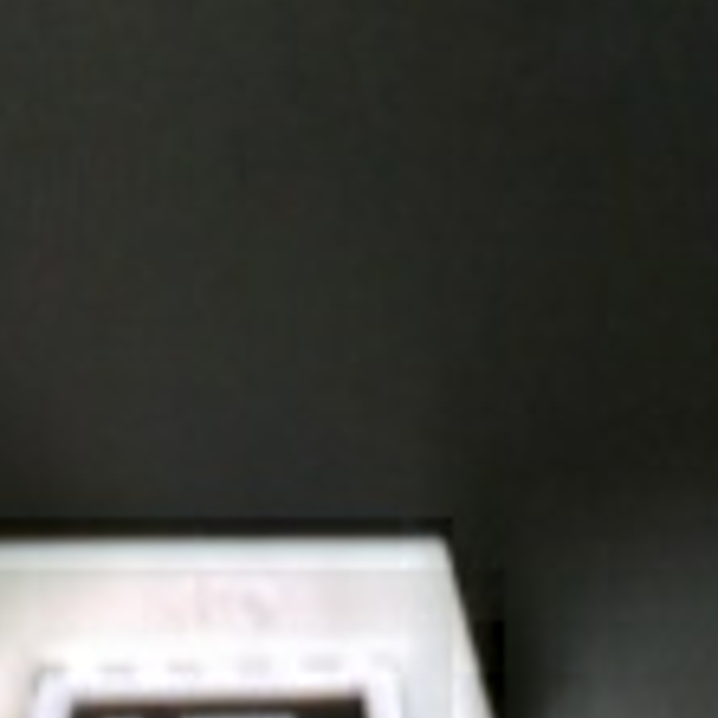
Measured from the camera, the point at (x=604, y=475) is 9 centimetres away.
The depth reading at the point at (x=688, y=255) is 8 centimetres.
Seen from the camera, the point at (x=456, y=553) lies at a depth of 9 centimetres.
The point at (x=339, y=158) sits 8 centimetres from the camera.
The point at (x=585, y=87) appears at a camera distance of 8 centimetres.
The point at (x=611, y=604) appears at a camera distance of 9 centimetres.
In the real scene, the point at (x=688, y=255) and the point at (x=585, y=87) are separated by 1 centimetre, point to point.
